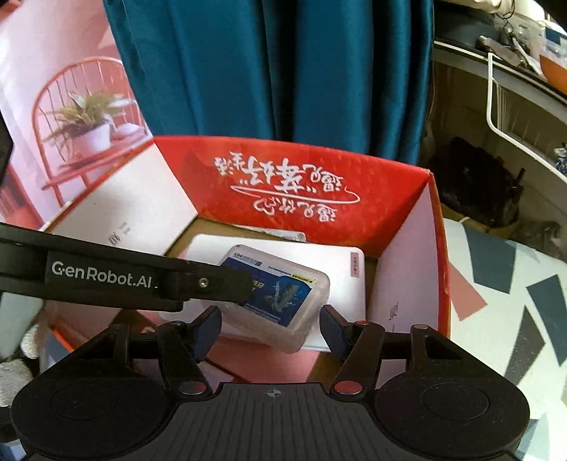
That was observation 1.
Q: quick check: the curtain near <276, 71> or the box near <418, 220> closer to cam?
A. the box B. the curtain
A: A. the box
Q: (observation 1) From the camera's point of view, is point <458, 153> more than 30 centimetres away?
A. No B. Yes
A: B. Yes
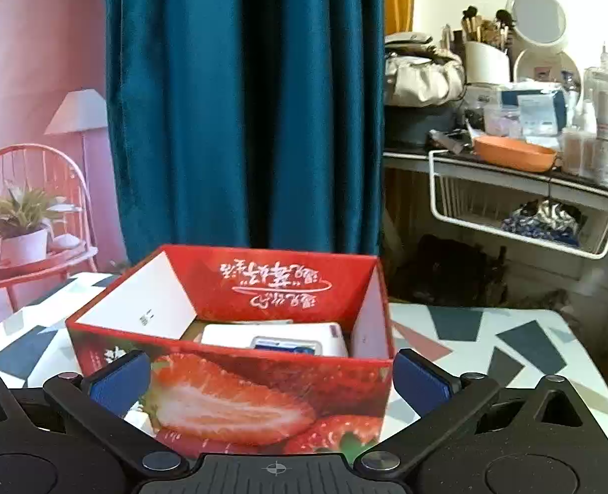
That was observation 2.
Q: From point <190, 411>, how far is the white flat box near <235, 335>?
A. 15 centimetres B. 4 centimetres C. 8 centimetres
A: A. 15 centimetres
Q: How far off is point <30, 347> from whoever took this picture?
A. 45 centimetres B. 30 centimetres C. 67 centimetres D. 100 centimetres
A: A. 45 centimetres
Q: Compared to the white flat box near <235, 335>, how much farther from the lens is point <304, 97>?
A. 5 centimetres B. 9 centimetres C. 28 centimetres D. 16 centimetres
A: B. 9 centimetres
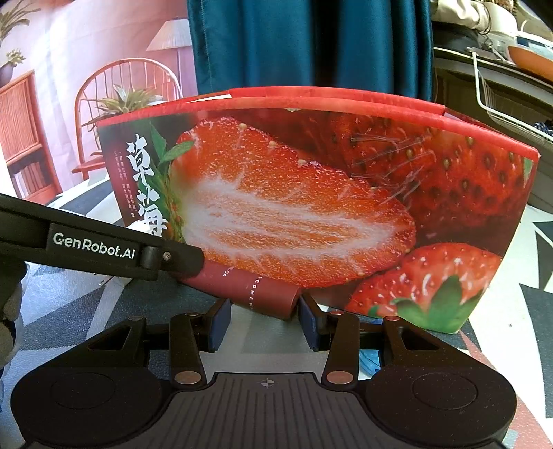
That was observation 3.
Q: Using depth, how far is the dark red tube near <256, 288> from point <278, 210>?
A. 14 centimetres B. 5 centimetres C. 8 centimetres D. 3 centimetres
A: B. 5 centimetres
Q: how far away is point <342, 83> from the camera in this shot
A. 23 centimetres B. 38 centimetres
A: B. 38 centimetres
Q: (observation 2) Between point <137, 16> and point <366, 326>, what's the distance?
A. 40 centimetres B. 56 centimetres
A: B. 56 centimetres
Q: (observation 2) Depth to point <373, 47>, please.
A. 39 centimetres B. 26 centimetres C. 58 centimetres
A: C. 58 centimetres
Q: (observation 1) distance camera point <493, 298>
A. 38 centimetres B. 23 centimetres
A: B. 23 centimetres
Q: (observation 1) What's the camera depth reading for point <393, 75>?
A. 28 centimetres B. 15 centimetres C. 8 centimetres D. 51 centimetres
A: A. 28 centimetres
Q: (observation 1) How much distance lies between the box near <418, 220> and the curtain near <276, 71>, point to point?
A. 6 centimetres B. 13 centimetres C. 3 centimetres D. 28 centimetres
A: D. 28 centimetres
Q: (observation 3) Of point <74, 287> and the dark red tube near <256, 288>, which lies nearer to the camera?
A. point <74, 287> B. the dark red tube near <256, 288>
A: B. the dark red tube near <256, 288>
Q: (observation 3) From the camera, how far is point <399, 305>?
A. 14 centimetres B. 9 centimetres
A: A. 14 centimetres
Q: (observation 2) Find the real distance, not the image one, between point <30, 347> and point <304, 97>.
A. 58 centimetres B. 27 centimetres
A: A. 58 centimetres
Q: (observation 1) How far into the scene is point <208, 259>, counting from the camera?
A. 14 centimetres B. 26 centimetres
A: B. 26 centimetres
